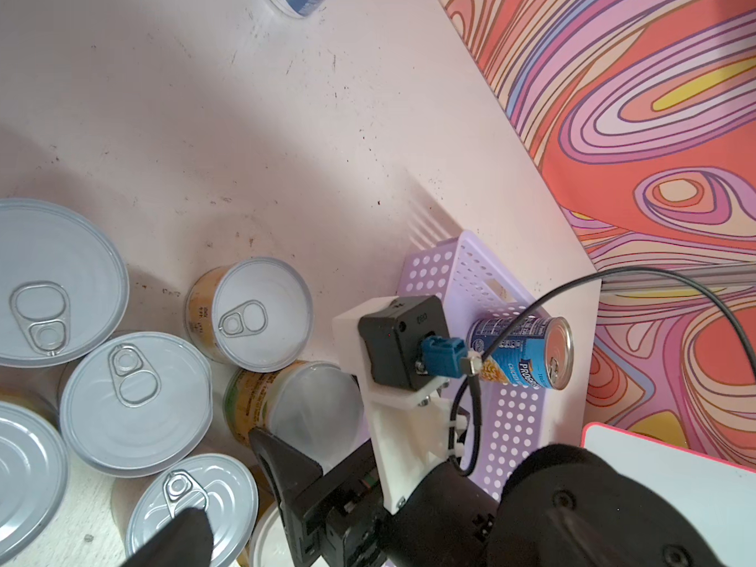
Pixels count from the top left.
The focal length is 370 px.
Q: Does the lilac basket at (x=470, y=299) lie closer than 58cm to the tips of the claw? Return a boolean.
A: True
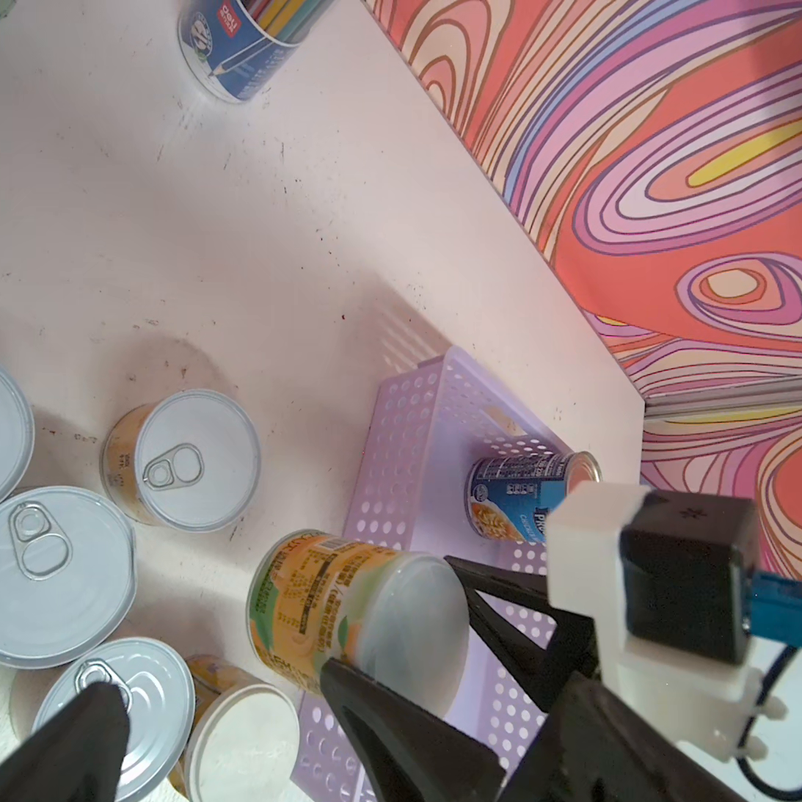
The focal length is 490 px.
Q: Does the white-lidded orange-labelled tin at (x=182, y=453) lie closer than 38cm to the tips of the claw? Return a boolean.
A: True
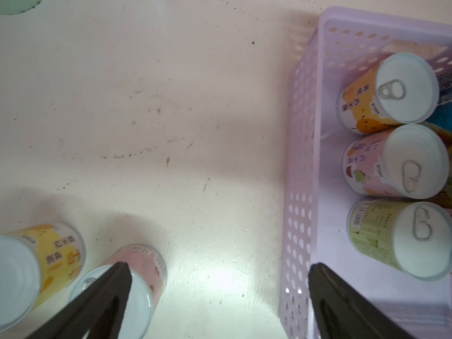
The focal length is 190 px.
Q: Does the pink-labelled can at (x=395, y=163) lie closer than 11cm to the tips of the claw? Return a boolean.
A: False
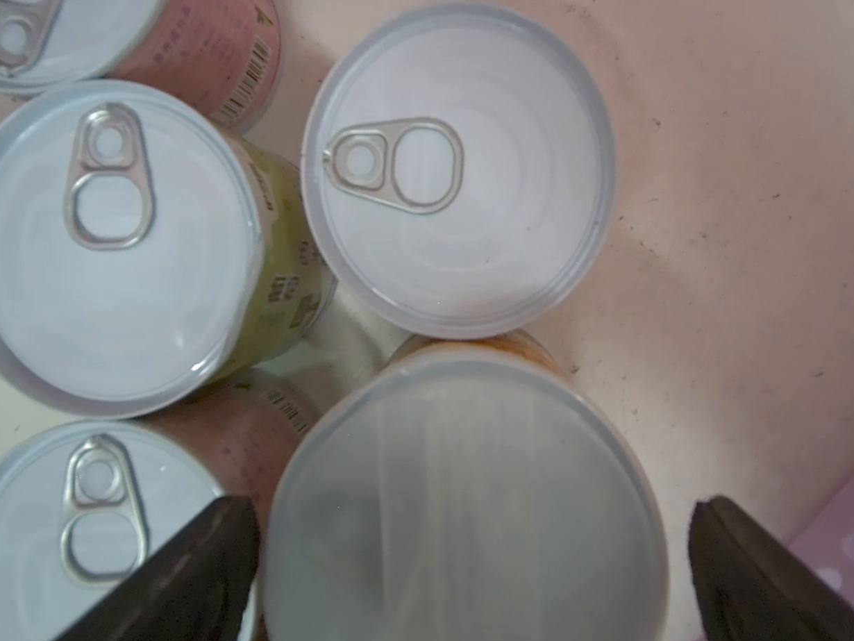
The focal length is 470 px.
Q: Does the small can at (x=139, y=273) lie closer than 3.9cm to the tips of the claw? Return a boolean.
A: False
